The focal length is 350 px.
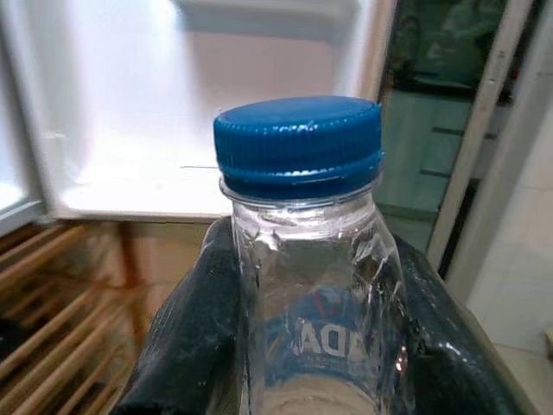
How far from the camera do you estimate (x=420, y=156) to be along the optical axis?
39.51 inches

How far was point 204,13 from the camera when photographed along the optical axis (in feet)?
1.05

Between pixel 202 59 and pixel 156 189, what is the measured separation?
143mm

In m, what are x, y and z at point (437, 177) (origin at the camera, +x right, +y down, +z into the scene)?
(0.466, -0.075, 1.012)

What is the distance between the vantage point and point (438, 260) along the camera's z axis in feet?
3.55

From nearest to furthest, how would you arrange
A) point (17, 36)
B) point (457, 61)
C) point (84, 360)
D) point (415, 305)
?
1. point (415, 305)
2. point (17, 36)
3. point (84, 360)
4. point (457, 61)

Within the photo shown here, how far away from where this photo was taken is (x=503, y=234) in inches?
34.10

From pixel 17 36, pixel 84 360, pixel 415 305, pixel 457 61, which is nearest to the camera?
pixel 415 305

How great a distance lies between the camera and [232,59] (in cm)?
34.0

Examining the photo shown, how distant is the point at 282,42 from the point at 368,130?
0.31m

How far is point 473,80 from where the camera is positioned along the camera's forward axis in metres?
0.90

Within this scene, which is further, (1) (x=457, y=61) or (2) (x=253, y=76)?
(1) (x=457, y=61)

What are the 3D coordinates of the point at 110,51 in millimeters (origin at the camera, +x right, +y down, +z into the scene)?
(-159, -145, 332)

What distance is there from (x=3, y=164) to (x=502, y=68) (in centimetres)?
100.2

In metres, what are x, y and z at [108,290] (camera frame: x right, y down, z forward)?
(-0.266, 0.138, 0.550)

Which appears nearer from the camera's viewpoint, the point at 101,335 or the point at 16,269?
the point at 16,269

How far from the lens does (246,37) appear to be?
0.33 metres

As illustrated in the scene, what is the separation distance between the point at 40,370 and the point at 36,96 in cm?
35.0

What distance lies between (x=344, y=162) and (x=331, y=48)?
0.30 metres

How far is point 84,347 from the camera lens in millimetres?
536

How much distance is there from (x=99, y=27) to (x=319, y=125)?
35.1cm

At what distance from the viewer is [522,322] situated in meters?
0.93
